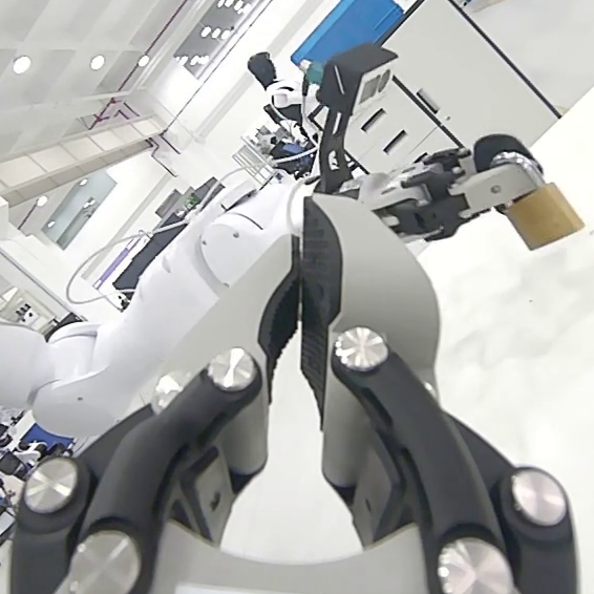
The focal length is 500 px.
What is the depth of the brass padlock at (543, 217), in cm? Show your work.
Actual span ≈ 3.6 cm
Endpoints: (519, 235), (567, 202)
Span in pixels = √((567 − 519)² + (235 − 202)²) = 58 px
Depth = focal length × actual span ÷ span in pixels = 500 × 3.6 ÷ 58 = 31.0 cm
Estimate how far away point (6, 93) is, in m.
5.17
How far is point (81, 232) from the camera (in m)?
5.95
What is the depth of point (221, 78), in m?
5.80
